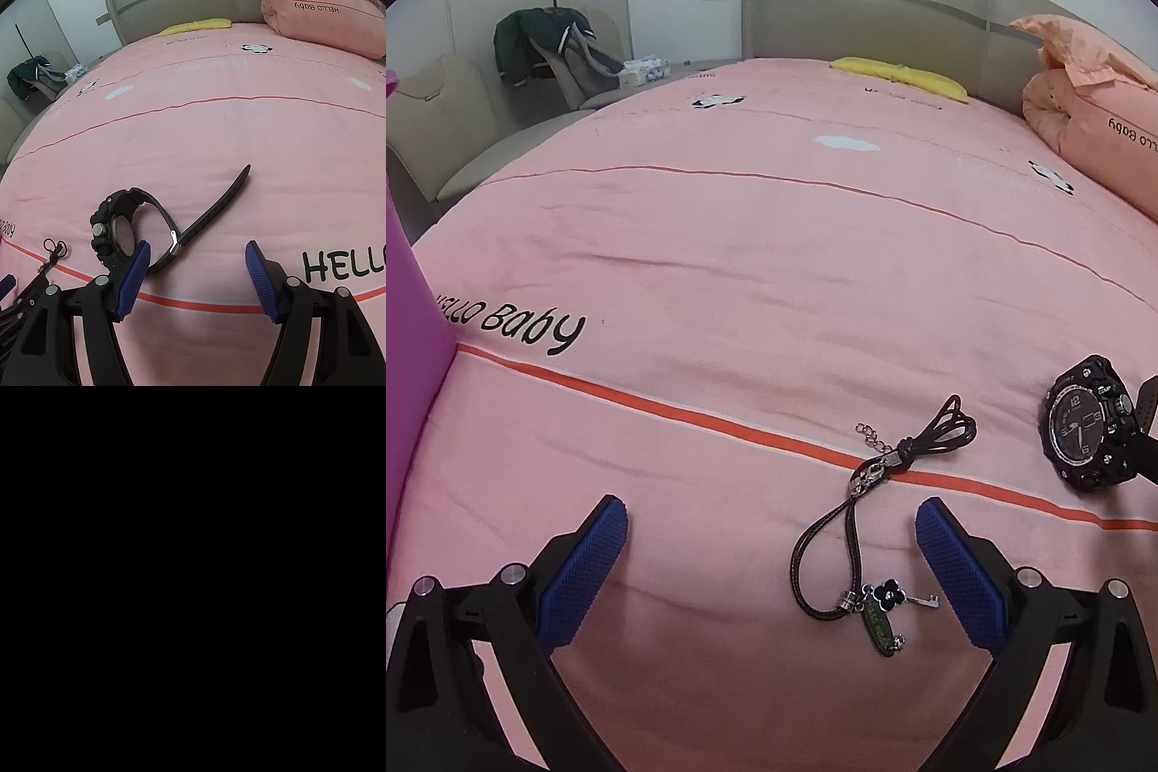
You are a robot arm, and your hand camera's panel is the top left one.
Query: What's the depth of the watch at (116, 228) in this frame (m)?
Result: approx. 0.120 meters
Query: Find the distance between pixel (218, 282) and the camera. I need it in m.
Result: approx. 0.113 meters
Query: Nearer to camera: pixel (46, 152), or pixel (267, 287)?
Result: pixel (267, 287)
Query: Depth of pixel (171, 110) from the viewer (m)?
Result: approx. 0.244 meters
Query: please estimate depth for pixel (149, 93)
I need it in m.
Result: approx. 0.305 meters
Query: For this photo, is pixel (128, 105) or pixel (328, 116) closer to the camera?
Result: pixel (328, 116)
